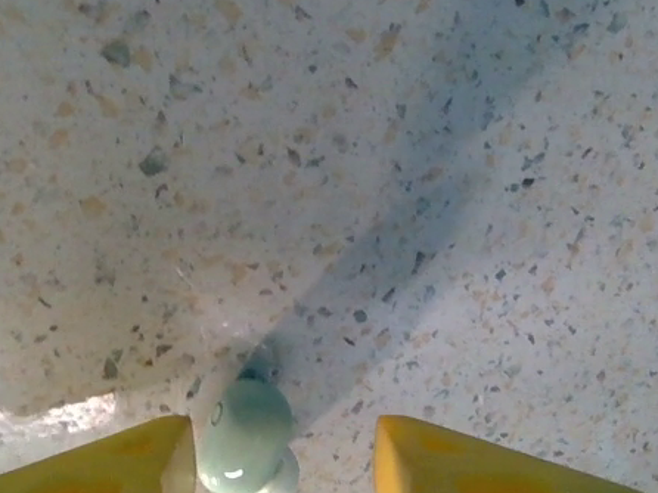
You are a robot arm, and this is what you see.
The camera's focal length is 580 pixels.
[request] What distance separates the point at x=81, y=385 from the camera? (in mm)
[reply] 96 millimetres
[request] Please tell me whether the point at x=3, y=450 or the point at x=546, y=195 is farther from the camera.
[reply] the point at x=546, y=195
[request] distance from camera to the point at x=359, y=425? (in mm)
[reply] 127 millimetres
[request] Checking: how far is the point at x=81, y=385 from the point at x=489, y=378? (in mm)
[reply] 90 millimetres
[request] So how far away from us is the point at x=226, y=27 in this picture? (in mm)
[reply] 84 millimetres
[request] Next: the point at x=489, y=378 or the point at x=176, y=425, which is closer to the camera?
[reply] the point at x=176, y=425
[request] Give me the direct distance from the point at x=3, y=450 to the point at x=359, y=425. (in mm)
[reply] 70 millimetres
